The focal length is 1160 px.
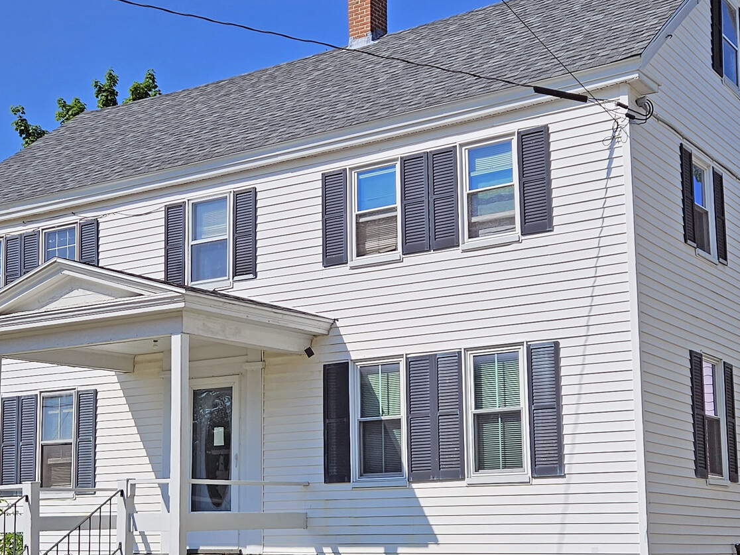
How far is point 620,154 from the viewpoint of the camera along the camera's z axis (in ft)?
46.4

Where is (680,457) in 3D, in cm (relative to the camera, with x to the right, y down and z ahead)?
(379, 221, 1442)

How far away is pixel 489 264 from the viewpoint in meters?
14.9

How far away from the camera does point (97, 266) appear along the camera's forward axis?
606 inches

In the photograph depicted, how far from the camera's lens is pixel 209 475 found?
16.8 meters

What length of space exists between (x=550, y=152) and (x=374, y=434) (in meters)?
4.25

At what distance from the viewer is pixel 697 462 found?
48.8ft

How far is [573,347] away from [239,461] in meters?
5.21

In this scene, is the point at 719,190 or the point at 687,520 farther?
the point at 719,190

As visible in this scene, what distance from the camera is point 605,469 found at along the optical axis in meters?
13.6

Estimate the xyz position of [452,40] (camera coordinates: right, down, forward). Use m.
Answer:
(1.24, -3.61, 18.17)

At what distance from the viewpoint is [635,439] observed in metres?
13.4

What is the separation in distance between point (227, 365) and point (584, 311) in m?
5.34

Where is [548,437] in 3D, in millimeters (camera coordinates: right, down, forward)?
(2117, 1919, 13945)

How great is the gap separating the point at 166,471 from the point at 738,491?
26.5 ft

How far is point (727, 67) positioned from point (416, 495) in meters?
8.40

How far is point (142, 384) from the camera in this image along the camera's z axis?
685 inches

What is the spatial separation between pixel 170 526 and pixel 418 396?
12.0ft

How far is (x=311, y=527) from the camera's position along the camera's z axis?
15474 millimetres
